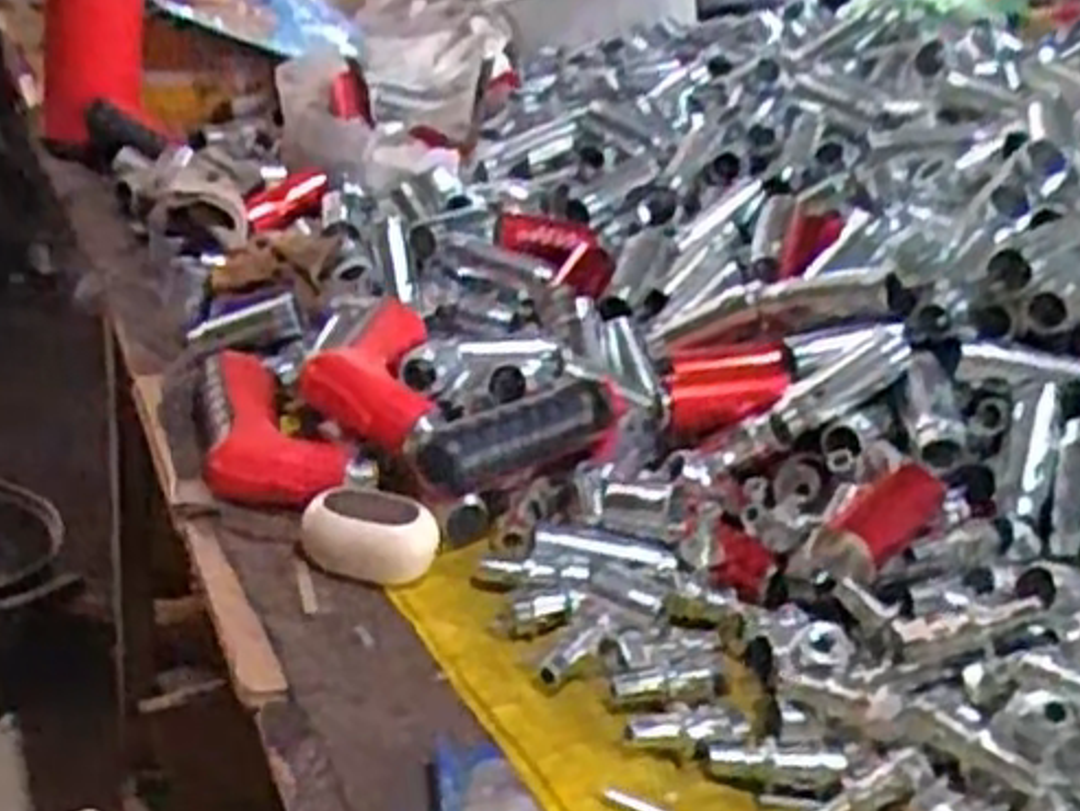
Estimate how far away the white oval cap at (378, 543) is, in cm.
63.8
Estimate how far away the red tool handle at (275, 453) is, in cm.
71.9
